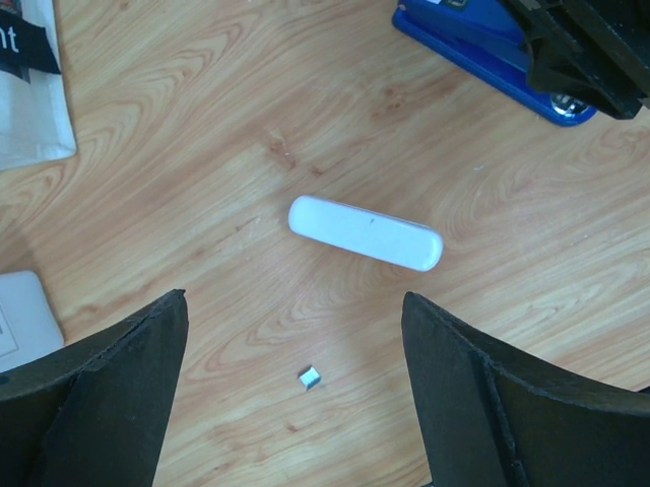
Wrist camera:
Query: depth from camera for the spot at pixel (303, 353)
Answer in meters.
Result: Approximately 0.350 meters.
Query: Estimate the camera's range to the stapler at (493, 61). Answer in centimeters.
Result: Approximately 30.4 centimeters.
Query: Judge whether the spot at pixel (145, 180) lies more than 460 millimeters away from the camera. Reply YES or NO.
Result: NO.
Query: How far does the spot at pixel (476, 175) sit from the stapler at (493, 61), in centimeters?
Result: Approximately 7.7 centimeters.
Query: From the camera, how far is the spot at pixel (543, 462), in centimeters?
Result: Approximately 6.7 centimeters.
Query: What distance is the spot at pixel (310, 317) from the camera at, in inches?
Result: Approximately 13.7 inches.
